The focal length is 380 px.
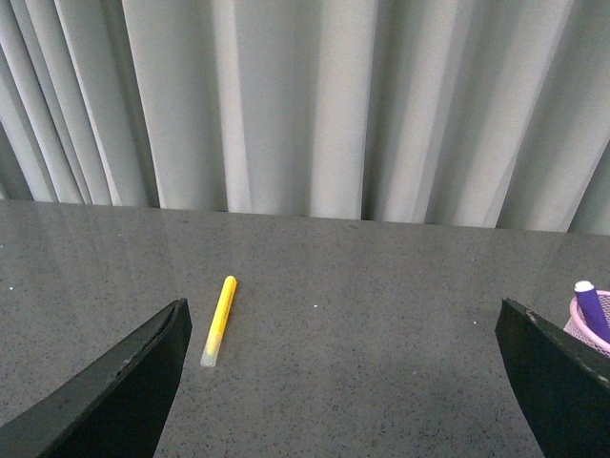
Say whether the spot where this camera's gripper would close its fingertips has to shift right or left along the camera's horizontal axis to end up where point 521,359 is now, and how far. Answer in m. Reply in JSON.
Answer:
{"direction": "right", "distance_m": 0.042}

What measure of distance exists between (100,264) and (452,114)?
1.878ft

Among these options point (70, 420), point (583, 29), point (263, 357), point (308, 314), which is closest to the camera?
point (70, 420)

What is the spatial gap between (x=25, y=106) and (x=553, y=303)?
2.695ft

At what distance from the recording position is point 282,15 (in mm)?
521

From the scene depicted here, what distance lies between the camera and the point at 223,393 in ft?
1.187

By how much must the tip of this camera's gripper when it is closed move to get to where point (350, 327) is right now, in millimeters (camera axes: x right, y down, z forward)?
(44, 88, 343)

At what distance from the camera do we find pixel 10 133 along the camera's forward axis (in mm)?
627

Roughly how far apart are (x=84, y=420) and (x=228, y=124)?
0.581 meters

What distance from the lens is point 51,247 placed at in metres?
0.567

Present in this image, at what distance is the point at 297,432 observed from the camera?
331mm

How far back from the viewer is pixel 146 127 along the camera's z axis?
622 mm

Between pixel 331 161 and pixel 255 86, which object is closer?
pixel 255 86

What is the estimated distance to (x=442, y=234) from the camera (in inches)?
25.37

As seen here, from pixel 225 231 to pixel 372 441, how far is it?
0.395 meters

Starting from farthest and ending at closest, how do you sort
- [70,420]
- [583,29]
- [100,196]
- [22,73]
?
1. [100,196]
2. [22,73]
3. [583,29]
4. [70,420]

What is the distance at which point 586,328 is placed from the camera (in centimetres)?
32.8

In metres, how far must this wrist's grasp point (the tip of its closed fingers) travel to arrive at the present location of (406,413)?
0.302

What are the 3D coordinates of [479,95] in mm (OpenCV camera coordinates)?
(269, -213, 580)

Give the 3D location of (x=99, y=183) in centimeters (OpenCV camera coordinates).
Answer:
(-36.5, -9.0, 67.1)

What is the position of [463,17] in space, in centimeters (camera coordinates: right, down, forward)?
(21.1, -28.8, 50.1)

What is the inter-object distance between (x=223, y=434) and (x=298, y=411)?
6.9 cm

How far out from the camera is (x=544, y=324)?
0.088 meters

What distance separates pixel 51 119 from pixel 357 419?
0.631 meters

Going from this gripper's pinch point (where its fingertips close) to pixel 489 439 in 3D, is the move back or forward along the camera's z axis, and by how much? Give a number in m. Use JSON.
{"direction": "forward", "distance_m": 0.230}

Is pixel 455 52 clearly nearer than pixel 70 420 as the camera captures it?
No

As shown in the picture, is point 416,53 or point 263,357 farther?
point 416,53
